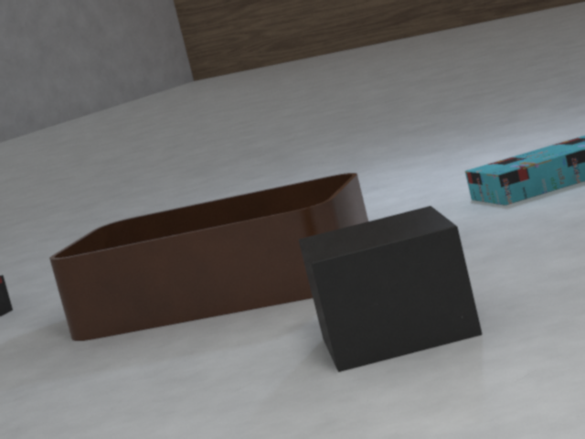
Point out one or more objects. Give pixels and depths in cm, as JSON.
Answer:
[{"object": "box", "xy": [390, 287], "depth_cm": 119.6}]

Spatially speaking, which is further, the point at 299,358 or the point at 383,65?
the point at 383,65

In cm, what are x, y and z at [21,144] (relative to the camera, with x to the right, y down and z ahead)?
(-84.4, -23.2, 474.1)

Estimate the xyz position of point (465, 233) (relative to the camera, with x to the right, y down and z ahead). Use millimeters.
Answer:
(185, 15, 1629)

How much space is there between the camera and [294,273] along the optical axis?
4.905 feet

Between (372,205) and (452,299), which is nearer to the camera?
(452,299)

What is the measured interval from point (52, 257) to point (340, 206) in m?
0.30

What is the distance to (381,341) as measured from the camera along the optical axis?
120.1 cm

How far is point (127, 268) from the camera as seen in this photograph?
1.53 meters

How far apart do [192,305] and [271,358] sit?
245 mm

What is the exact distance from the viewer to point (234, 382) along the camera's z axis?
125.1 cm

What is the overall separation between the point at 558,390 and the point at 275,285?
51.9cm

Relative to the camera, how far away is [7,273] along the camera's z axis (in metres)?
2.16

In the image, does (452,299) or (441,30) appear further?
(441,30)

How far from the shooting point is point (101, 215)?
8.336ft

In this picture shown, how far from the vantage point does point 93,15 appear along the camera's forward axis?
5526 millimetres

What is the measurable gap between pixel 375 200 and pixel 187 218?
363 mm

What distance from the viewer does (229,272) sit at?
59.45 inches
